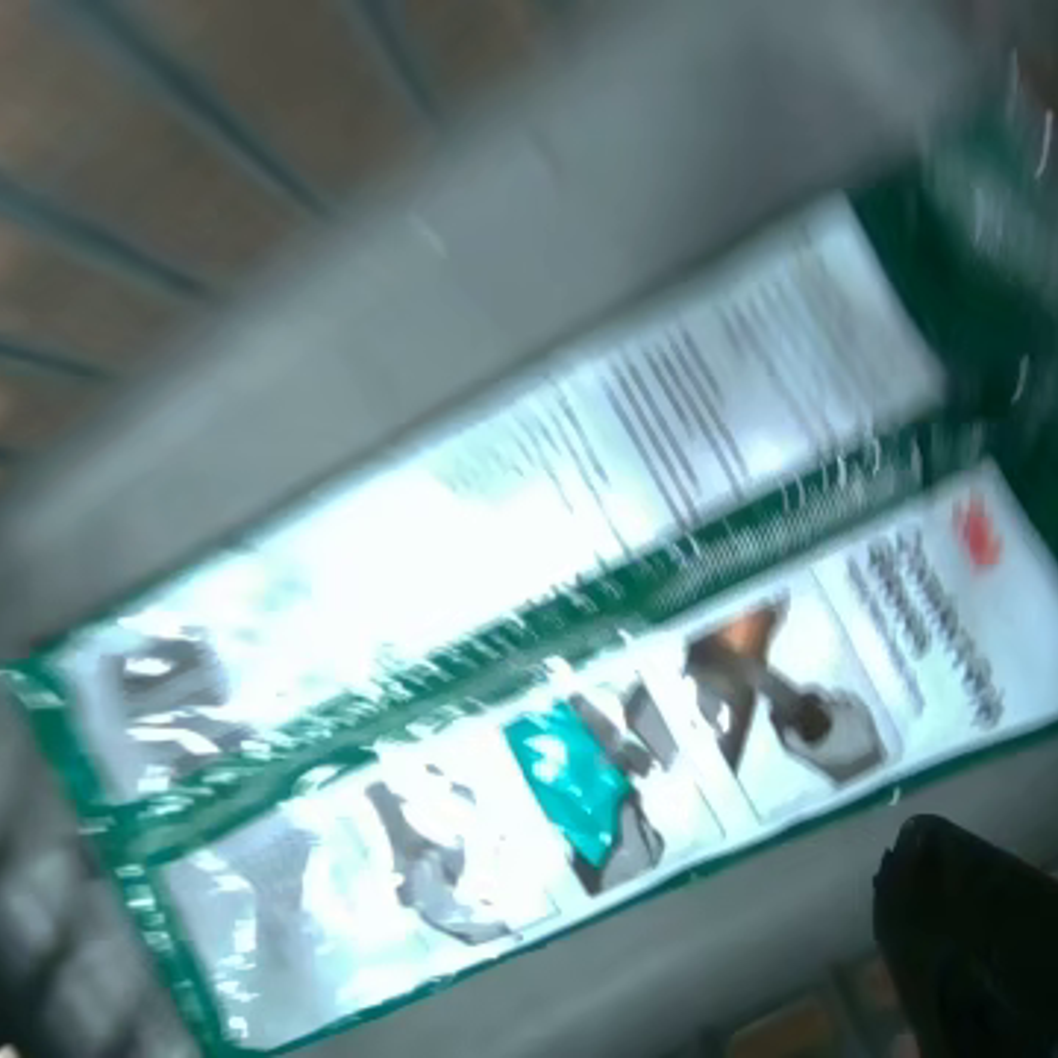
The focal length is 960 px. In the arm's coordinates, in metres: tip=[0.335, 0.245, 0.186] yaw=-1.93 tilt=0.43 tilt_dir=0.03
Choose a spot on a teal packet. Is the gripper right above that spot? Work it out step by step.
Teal packet: at (859, 524)
Where the gripper would land: (510, 624)
Offset right in the picture ≈ 0.086 m
Offset up in the picture ≈ 0.028 m
Picture right, in the arm's axes = (cos(yaw), sin(yaw)) = (cos(-1.93), sin(-1.93)) = (-0.352, -0.936)
Picture up, in the arm's axes = (-sin(yaw), cos(yaw)) = (0.936, -0.352)
Move = offset right × picture right + offset up × picture up = 0.086 × (-0.352, -0.936) + 0.028 × (0.936, -0.352) = (-0.004, -0.090) m
Target = tip + move = (0.335, 0.245) + (-0.004, -0.090) = (0.331, 0.155) m
Distance to move = √((-0.004)² + (-0.090)²) = 0.090 m
Lined up (within 0.02 m)? 0.090 ≥ 0.02, so no
